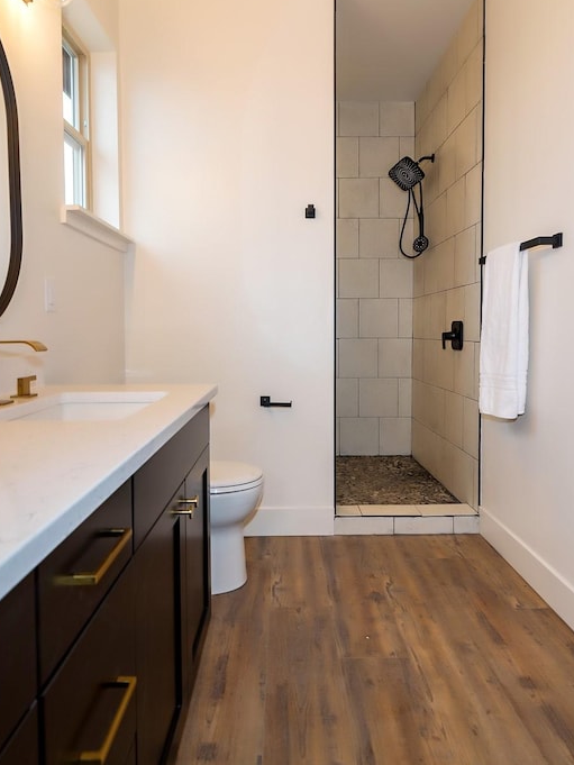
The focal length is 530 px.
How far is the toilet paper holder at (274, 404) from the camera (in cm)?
259.0
